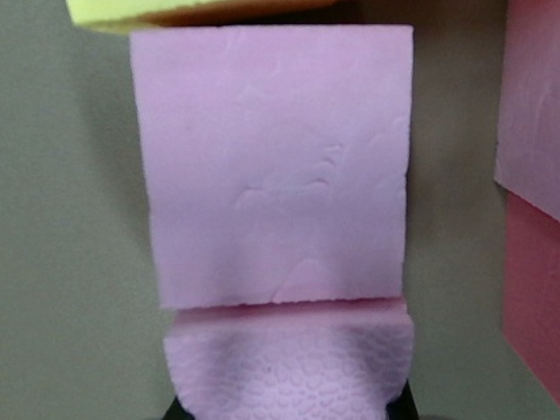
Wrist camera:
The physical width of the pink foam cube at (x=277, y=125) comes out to 5.7 cm.
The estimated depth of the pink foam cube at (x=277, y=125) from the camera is 11.2 cm.
